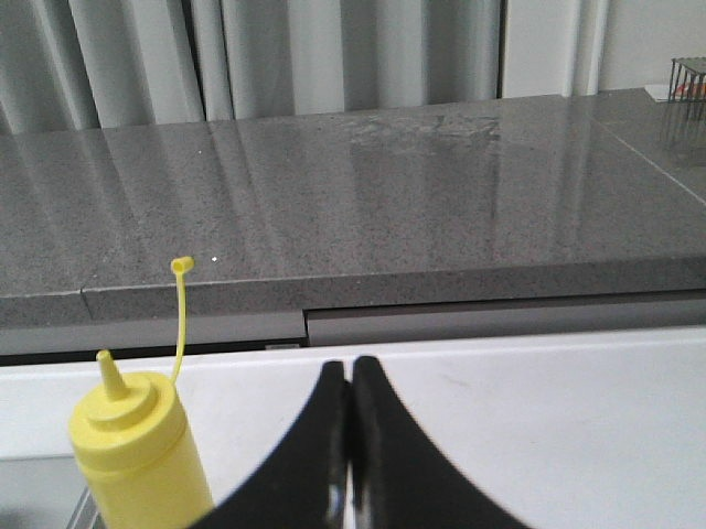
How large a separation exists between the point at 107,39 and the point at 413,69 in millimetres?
591

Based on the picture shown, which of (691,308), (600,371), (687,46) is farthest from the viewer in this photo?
(687,46)

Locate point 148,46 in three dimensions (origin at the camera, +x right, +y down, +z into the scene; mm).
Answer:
(-382, -389, 1039)

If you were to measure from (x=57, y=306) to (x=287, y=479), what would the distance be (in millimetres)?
578

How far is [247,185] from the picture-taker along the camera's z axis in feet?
2.55

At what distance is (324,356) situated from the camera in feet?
1.92

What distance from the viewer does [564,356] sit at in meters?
0.55

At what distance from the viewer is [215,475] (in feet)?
1.52

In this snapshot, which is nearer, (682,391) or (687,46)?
(682,391)

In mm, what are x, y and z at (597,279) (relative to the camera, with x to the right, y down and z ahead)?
(244, 27, 539)

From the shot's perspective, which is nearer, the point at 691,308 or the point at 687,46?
the point at 691,308

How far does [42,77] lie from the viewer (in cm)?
109.8

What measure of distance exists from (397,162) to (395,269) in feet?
0.99

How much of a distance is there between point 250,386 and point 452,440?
0.21 meters

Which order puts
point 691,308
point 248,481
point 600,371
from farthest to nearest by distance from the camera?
point 691,308 → point 600,371 → point 248,481

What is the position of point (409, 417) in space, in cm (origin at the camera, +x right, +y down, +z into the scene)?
(1.0, 2.7, 9.0)

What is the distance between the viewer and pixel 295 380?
55.6 centimetres

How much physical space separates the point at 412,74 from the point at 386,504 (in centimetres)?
107.7

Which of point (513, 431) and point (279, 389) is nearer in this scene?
point (513, 431)

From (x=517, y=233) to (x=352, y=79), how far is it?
2.017ft

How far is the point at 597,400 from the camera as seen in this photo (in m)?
0.50

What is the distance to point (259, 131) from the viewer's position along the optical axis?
100.6 cm

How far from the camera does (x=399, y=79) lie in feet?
3.56
